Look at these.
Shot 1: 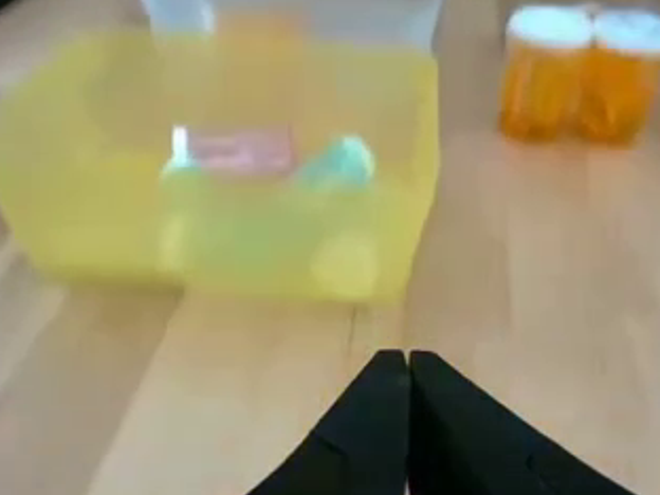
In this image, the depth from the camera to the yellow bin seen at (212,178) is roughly 0.26 m.
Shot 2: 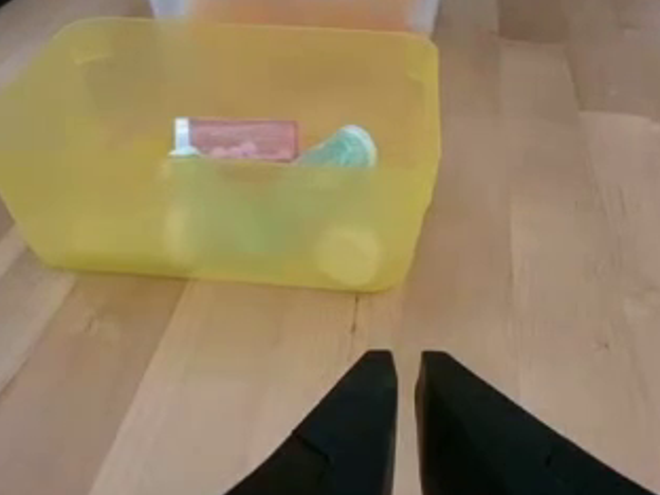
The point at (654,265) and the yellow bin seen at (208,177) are 0.21 m apart.
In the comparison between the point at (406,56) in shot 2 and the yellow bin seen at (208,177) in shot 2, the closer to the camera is the yellow bin seen at (208,177) in shot 2.
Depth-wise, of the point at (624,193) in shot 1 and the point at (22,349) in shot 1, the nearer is the point at (22,349) in shot 1.
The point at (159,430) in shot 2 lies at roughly 0.25 m from the camera.
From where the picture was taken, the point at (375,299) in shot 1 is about 0.30 m away.
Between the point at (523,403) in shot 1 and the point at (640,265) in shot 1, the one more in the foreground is the point at (523,403) in shot 1.
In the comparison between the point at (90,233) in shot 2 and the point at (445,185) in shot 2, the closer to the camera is the point at (90,233) in shot 2.
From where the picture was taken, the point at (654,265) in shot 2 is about 0.32 m away.
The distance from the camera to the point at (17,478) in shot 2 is 0.23 m.
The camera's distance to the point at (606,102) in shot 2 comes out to 0.45 m.
